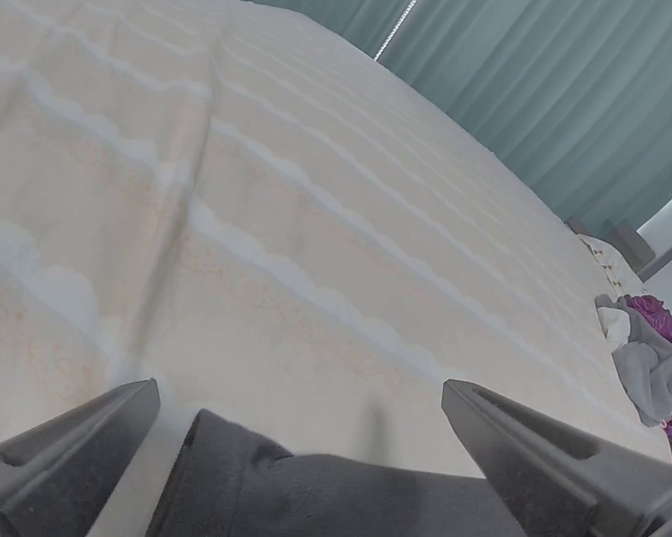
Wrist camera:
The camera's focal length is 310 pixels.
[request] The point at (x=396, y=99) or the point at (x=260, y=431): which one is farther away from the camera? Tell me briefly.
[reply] I'd go with the point at (x=396, y=99).
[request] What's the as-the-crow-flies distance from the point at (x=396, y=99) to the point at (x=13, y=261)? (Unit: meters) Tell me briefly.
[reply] It comes to 0.705 meters.
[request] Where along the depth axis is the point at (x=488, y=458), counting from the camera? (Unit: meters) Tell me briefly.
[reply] Somewhere near 0.071 meters.
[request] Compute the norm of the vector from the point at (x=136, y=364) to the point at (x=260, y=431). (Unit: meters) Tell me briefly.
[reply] About 0.046 meters.
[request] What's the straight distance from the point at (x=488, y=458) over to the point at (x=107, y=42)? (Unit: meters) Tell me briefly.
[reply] approx 0.335 meters
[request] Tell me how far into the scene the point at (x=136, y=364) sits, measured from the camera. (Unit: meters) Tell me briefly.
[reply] The depth is 0.085 meters.
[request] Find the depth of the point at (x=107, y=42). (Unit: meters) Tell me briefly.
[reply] 0.171 meters from the camera.
